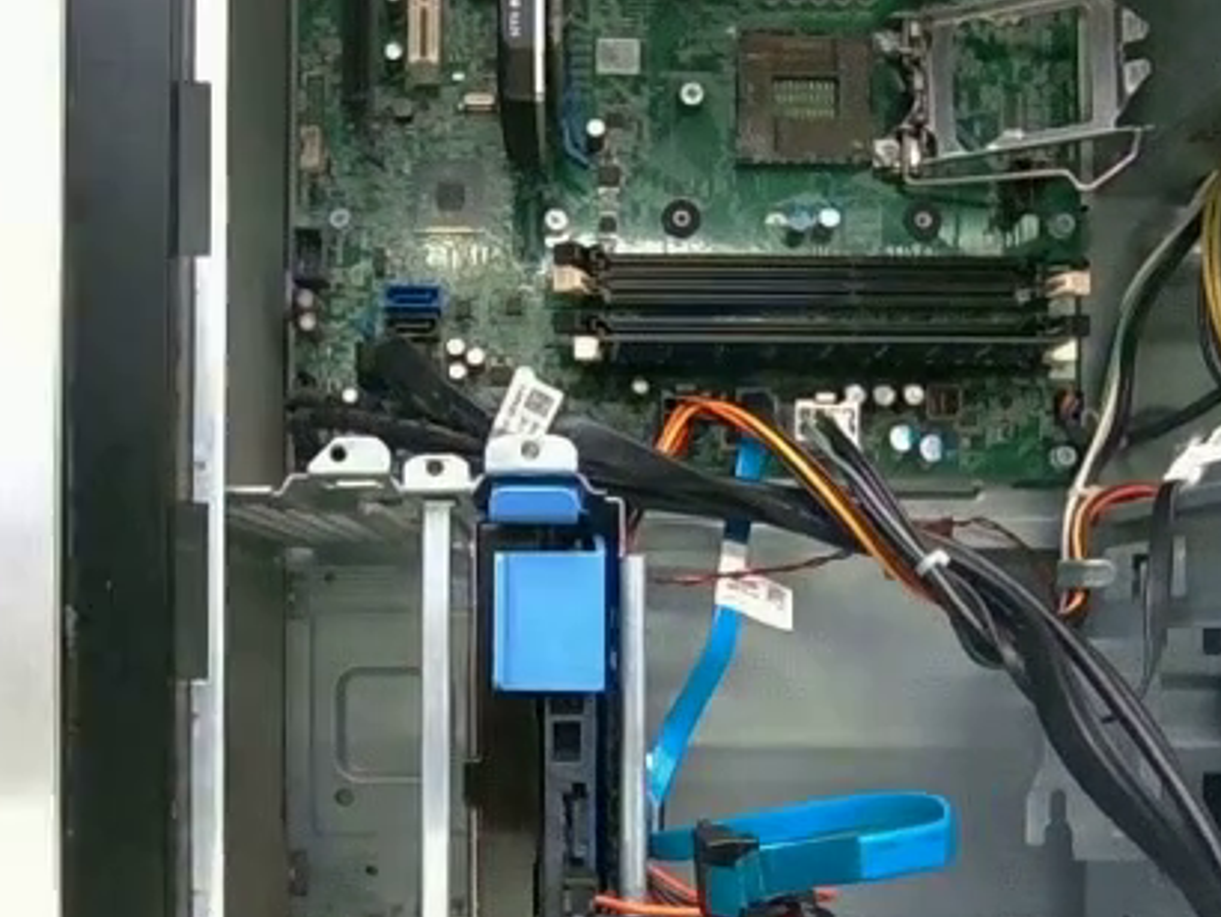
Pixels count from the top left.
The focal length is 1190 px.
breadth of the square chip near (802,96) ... 4.1cm
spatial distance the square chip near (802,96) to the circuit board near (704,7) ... 4.2cm
